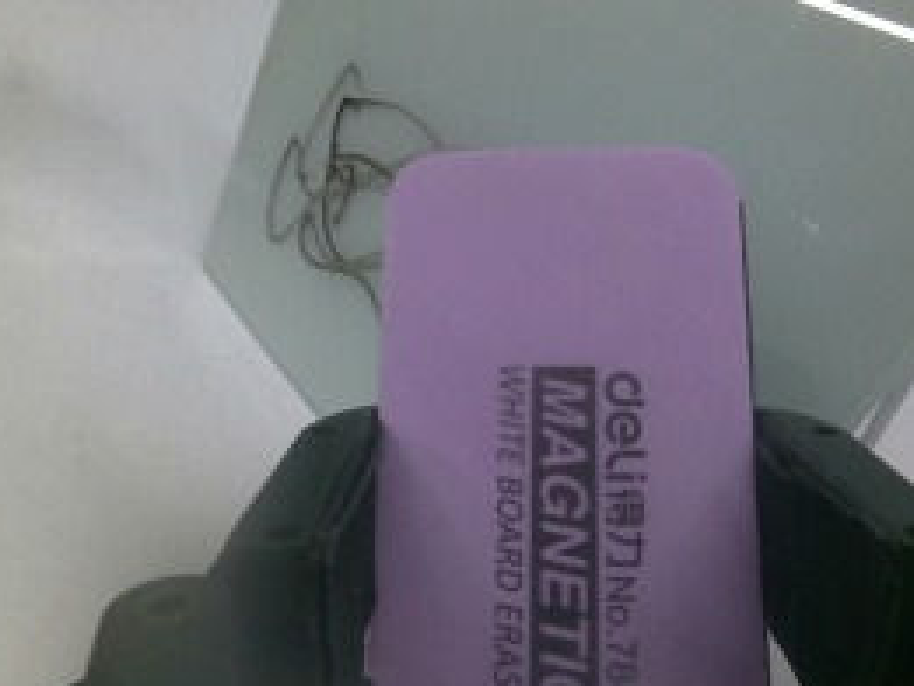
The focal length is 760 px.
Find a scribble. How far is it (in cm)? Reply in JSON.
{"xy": [334, 169], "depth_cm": 22.5}
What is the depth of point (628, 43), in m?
0.157
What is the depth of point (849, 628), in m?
0.070
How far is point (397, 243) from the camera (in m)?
0.092
